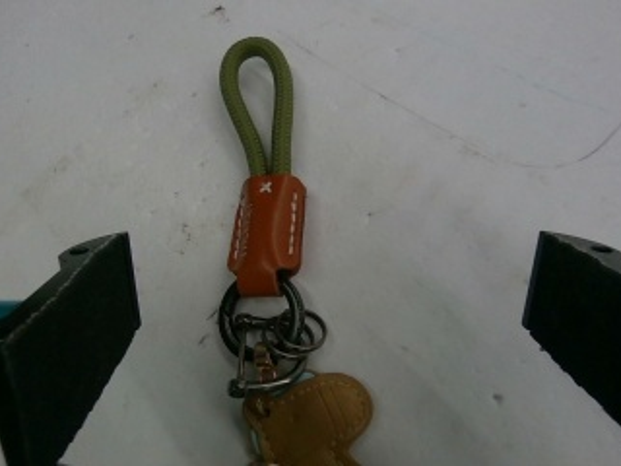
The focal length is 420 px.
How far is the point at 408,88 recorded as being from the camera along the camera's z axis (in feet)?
0.538

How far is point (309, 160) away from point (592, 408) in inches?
4.38

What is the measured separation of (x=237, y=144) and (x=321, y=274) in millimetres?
62

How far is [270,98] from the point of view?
0.169 meters

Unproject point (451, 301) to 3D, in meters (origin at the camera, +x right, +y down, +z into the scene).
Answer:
(0.042, 0.021, 0.129)

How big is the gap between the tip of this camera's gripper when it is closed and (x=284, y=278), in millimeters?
21

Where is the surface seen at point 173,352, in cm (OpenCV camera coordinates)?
(-4.3, 3.7, 13.0)

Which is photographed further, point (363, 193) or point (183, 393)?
point (363, 193)

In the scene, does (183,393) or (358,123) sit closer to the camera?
(183,393)

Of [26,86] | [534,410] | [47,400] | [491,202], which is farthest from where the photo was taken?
[26,86]

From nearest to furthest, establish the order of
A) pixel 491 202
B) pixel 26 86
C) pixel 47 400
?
pixel 47 400 → pixel 491 202 → pixel 26 86

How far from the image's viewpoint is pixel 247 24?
18.9cm

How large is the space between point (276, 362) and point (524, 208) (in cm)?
9.2

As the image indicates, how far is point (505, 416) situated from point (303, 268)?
2.73 inches

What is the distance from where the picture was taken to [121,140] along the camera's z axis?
168mm

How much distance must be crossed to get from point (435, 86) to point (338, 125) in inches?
1.58

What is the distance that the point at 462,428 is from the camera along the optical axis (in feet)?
0.375

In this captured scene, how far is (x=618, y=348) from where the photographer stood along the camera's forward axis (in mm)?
74

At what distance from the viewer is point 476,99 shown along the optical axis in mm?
158

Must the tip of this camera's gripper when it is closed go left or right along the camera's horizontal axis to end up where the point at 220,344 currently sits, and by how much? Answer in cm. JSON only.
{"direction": "left", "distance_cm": 3.0}

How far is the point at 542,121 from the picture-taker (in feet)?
0.498

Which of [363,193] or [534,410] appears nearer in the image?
[534,410]

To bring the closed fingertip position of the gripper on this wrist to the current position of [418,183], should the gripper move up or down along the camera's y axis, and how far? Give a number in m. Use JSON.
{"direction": "up", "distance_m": 0.023}

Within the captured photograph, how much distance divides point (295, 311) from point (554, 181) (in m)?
0.094

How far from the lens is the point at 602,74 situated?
15.7 cm

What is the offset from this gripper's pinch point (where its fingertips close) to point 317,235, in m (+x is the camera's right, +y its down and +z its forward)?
(0.000, -0.005, 0.029)

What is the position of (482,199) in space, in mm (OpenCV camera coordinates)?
(56, -11, 142)
